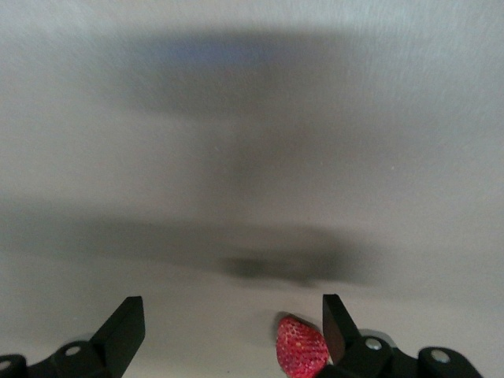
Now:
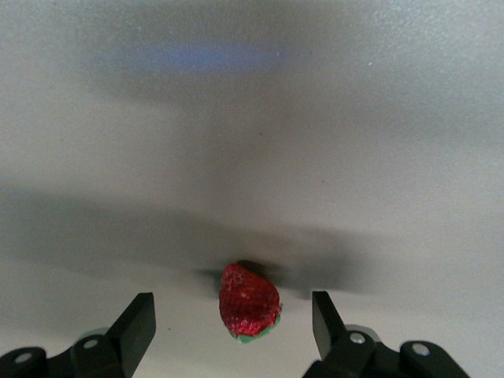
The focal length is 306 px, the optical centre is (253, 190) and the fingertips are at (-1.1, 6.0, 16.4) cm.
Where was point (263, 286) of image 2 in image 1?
[311, 333]
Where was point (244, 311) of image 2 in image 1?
[300, 358]
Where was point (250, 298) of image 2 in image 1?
[303, 346]
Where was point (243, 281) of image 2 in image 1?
[296, 333]
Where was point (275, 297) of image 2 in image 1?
[321, 341]
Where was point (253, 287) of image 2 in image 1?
[305, 335]
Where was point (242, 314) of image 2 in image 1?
[299, 361]
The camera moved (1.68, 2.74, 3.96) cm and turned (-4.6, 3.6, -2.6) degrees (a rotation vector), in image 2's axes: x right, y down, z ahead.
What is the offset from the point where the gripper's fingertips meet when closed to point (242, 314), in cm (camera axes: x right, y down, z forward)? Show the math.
Match in image 1: (299, 361)
Lens distortion: small
With the camera's turn undone = (299, 361) rotated by (4.6, -3.6, 2.6) degrees = (271, 330)
Parallax in x = 271 - 242 = 29 px
Pixels from centre = 271 - 253 = 18 px
Depth = (focal length · move right - pixels from centre · move ahead) / parallax = (306 · 1.68 - 18 · 3.96) / 29 = (514.08 - 71.28) / 29 = 442.8 / 29 = 15.3 cm
Right of the camera = (x - centre x) · depth / focal length = (242 - 253) · 15.3 / 306 = -0.6 cm
Down from the camera = (y - centre y) · depth / focal length = (314 - 190) · 15.3 / 306 = 6.2 cm
From the fingertips = (right, down, depth) - fingertips = (-0.6, 6.2, 15.3) - (-1.1, 6.0, 16.4) = (0.5, 0.2, -1.1) cm
Would the fingertips close on that exact spot? yes
